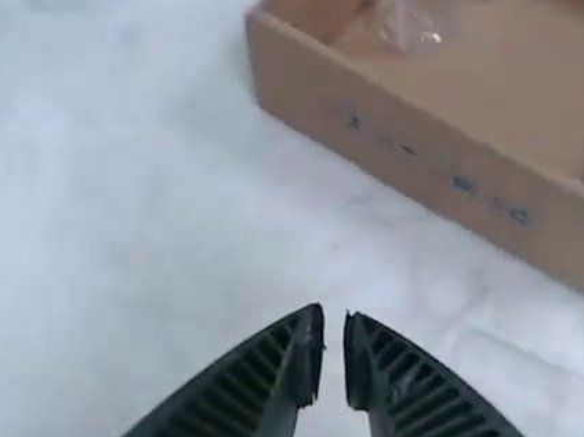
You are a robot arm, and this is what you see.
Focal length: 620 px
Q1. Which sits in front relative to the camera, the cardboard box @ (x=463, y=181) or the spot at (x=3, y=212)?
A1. The cardboard box @ (x=463, y=181).

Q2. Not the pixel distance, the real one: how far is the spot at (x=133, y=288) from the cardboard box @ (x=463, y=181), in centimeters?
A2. 12.5 cm.

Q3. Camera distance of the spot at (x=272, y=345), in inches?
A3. 4.7 in.

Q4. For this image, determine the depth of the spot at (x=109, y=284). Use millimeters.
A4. 235 mm.

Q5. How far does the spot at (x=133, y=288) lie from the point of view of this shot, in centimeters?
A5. 23.4 cm.

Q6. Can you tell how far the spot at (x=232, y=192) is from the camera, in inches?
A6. 10.0 in.

